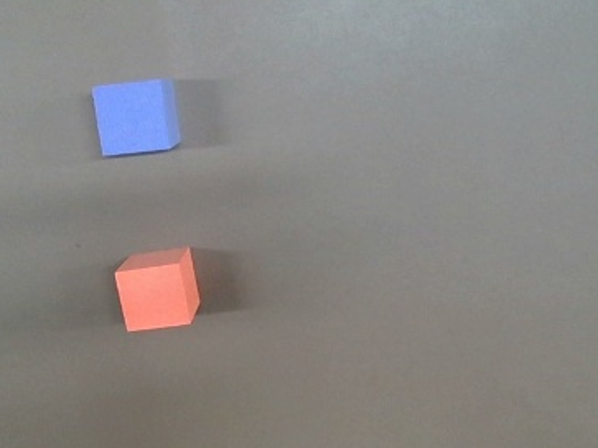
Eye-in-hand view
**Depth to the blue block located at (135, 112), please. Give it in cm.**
55 centimeters.

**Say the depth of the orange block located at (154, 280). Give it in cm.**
59 centimeters.

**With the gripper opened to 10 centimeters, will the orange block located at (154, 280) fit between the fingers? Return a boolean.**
True

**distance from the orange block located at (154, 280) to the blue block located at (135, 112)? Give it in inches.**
6 inches.

